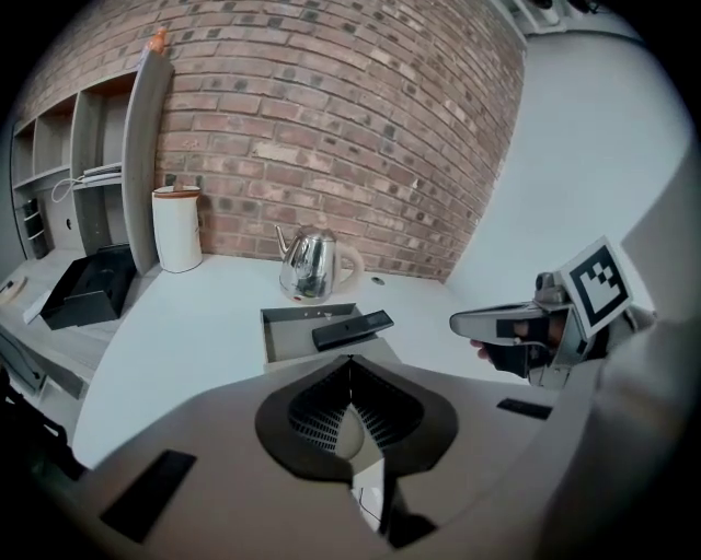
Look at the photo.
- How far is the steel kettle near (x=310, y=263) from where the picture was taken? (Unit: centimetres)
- 37.5 cm.
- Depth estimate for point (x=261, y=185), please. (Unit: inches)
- 15.8 in.
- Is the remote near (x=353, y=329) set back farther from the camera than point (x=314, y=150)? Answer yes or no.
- No.
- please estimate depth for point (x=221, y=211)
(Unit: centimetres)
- 40.0 cm.
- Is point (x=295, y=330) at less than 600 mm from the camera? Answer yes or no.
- Yes.
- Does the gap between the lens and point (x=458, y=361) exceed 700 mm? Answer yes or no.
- No.
